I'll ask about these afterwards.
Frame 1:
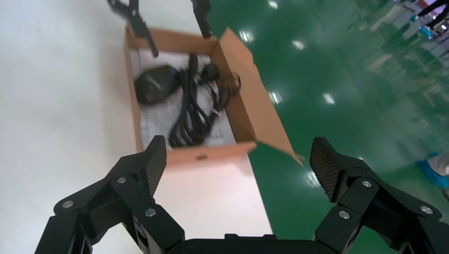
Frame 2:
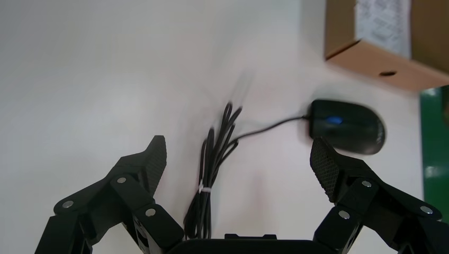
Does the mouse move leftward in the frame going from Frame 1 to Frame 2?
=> No
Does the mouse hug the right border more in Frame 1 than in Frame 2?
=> No
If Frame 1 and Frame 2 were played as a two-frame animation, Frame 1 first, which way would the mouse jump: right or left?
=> Right
